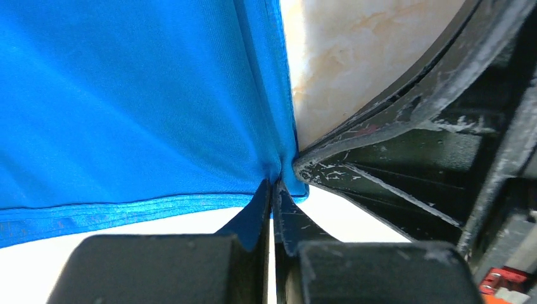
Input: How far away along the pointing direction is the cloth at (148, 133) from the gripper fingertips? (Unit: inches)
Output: 0.7
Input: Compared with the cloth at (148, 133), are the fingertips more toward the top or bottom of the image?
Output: bottom
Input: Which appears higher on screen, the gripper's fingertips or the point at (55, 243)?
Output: the gripper's fingertips
